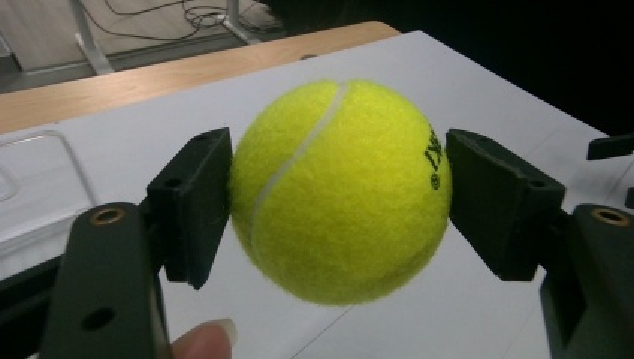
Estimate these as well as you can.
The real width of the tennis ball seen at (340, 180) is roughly 66mm.
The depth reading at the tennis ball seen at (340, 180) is 82mm.
